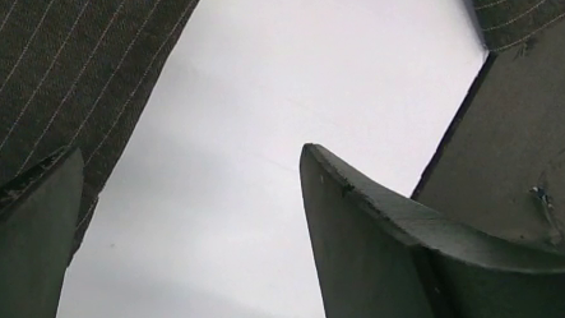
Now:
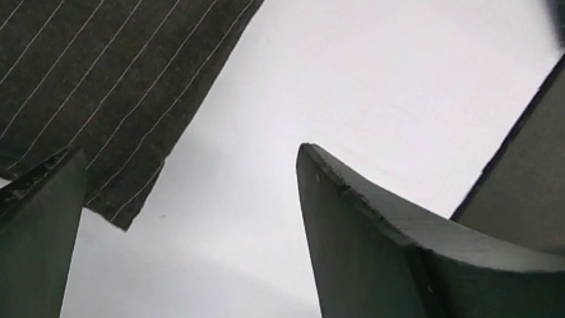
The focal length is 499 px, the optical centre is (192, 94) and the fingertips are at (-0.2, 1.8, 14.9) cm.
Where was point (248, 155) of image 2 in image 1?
[187, 180]
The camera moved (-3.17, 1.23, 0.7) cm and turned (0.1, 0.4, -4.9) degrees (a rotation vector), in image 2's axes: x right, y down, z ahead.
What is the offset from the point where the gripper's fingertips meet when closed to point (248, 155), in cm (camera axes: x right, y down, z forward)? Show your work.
Same point in image 1: (187, 180)
Lens distortion: small
Without the rotation = (187, 180) rotated by (-0.1, -0.4, 4.9) degrees = (176, 180)
Disparity in x = 176 - 248 = -72 px
Pixels from centre = 176 - 192 = -16 px
Depth = (focal length * move right - pixels from centre * move ahead) / disparity = (499 * (-3.17) - (-16) * 0.7) / (-72) = (-1581.83 - (-11.2)) / (-72) = -1570.63 / (-72) = 21.8 cm
Right of the camera = (x - centre x) * depth / focal length = (248 - 192) * 21.8 / 499 = 2.4 cm
Down from the camera = (y - centre y) * depth / focal length = (155 - 94) * 21.8 / 499 = 2.7 cm
From the fingertips = (right, down, depth) - fingertips = (2.4, 2.7, 21.8) - (-0.2, 1.8, 14.9) = (2.6, 0.9, 6.9) cm
If I closed now, would that point be between the fingertips? no
